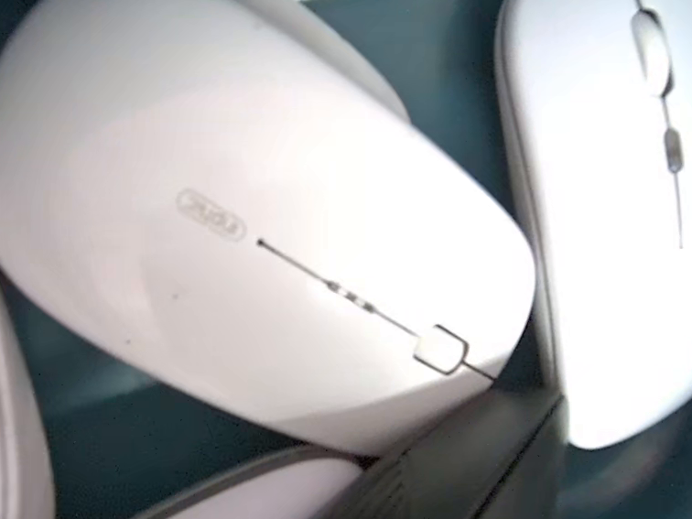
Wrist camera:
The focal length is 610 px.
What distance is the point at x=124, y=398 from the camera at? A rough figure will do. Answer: The depth is 5 in.
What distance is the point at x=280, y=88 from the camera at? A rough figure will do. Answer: The depth is 4 in.
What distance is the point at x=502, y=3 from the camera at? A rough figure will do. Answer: The depth is 5 in.
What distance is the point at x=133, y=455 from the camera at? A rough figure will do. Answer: The depth is 5 in.
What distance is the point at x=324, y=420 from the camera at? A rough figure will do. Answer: The depth is 4 in.
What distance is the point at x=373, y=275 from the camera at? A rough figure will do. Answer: The depth is 4 in.
